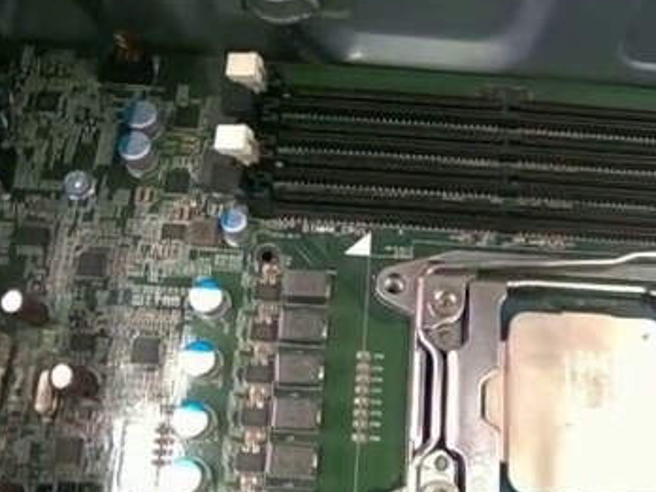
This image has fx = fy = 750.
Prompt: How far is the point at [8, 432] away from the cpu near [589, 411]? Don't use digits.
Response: Fourteen centimetres.

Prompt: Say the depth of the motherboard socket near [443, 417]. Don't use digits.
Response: Seventeen centimetres.

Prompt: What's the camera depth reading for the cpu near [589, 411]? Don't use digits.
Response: Seventeen centimetres.

